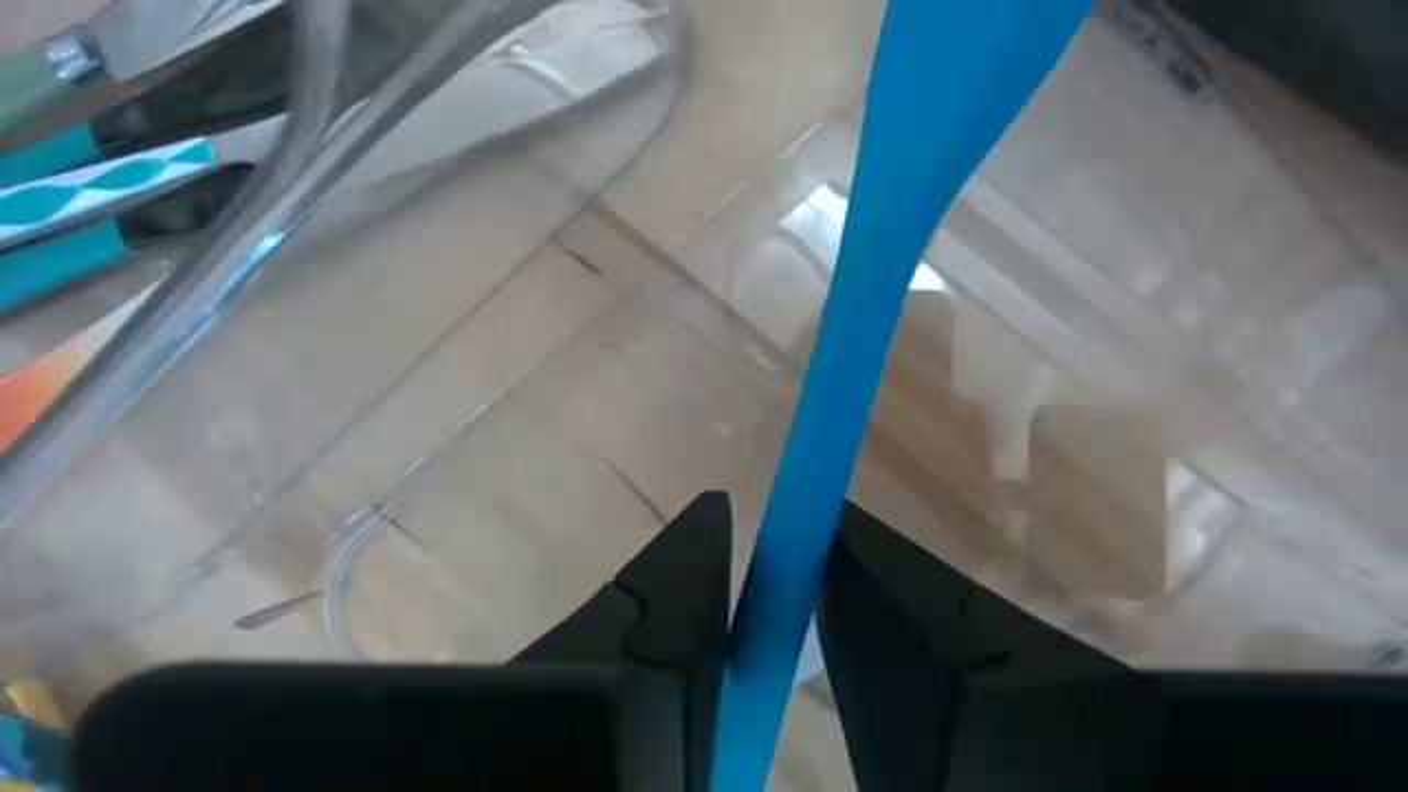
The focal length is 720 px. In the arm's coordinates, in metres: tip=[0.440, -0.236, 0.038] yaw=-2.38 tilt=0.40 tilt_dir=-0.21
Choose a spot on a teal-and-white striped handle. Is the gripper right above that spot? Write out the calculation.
Teal-and-white striped handle: pixel (71, 196)
Going straight down, the gripper lands at: (774, 520)
Error right in the picture ≈ -0.178 m
Error up in the picture ≈ 0.066 m
Picture right, in the arm's axes = (cos(yaw), sin(yaw)) = (cos(-2.38), sin(-2.38)) = (-0.724, -0.690)
Picture up, in the arm's axes = (-sin(yaw), cos(yaw)) = (0.690, -0.724)
Move = error right · picture right + error up · picture up = -0.178 · (-0.724, -0.690) + 0.066 · (0.690, -0.724) = (0.174, 0.075) m
New position = tip + move = (0.440, -0.236) + (0.174, 0.075) = (0.614, -0.161) m
Distance to move = √(0.174² + 0.075²) = 0.189 m
Lined up (within 0.02 m)? 0.189 ≥ 0.02, so no
